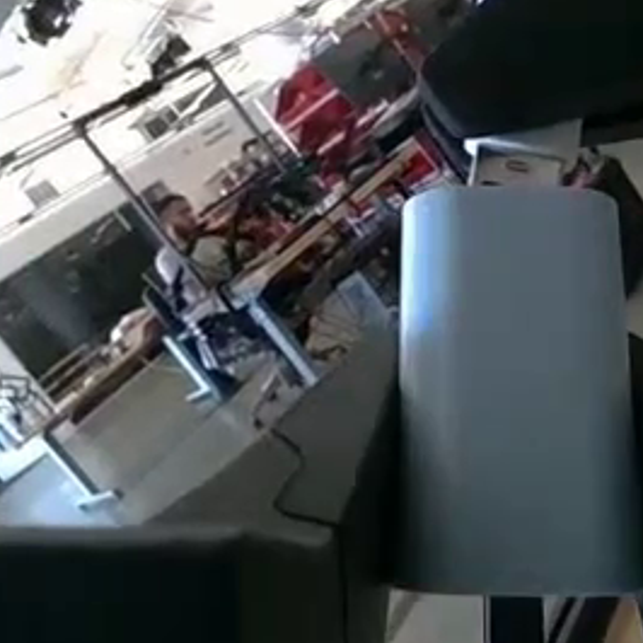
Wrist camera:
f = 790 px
real length of the silvery-blue plug? Measure in inches. Leave out the unit.
Answer: 1.7
Does the silvery-blue plug fit in 2 in of space side to side? Write 1 for yes and 0 for no.
Answer: 1
Checking: how far is the silvery-blue plug from my camera right now? Measure in inches. Leave out the unit.
Answer: 3.3
